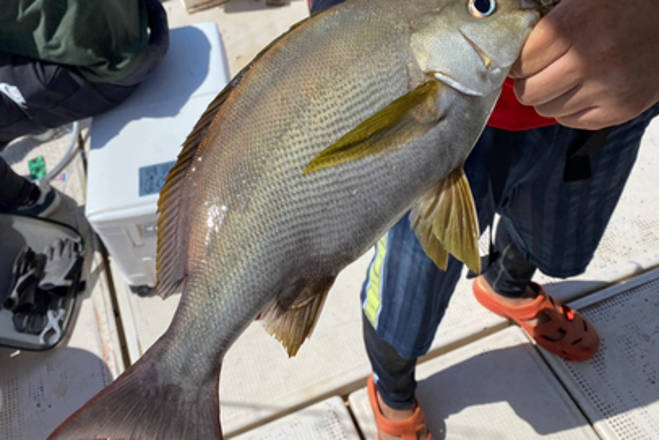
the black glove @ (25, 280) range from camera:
1.36 m
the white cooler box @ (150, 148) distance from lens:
1.28 m
